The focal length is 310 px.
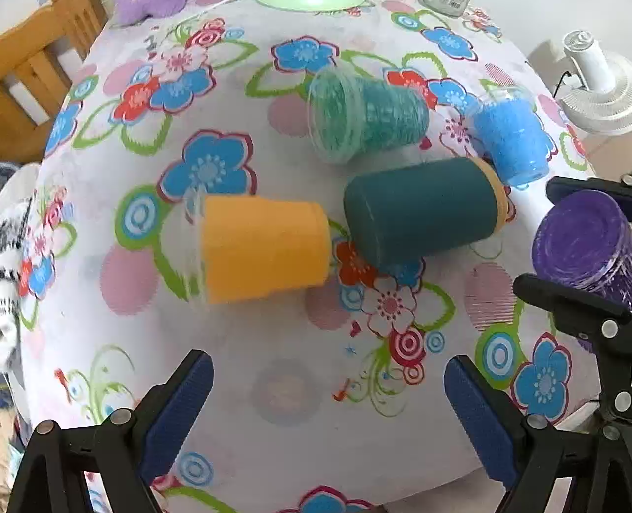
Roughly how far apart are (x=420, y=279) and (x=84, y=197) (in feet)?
1.00

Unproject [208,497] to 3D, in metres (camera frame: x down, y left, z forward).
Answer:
(0.174, 0.080, 0.159)

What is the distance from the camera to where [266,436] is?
0.18 m

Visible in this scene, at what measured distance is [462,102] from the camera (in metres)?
0.28

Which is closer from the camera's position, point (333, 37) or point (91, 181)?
point (91, 181)

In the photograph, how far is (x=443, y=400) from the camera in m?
0.19

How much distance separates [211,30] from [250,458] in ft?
1.50

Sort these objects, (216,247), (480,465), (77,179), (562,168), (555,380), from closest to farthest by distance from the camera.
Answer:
(216,247)
(480,465)
(555,380)
(77,179)
(562,168)

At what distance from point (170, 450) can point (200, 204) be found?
120mm

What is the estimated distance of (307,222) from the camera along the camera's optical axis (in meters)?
0.17

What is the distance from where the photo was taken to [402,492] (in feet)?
0.56

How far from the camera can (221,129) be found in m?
0.25

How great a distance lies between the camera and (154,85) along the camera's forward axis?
0.862ft

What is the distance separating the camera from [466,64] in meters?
0.31

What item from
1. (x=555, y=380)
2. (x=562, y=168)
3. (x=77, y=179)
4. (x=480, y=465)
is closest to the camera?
(x=480, y=465)

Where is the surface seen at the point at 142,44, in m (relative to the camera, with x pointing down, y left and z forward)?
(-0.290, 0.238, 0.288)

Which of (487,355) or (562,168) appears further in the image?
(562,168)

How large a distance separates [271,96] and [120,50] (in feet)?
0.89

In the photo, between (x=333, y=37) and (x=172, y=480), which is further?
(x=333, y=37)

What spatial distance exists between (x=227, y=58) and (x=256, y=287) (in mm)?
273

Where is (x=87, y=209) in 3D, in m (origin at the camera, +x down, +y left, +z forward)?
(-0.045, 0.208, 0.217)

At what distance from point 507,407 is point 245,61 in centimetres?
35.9

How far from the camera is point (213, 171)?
0.23m
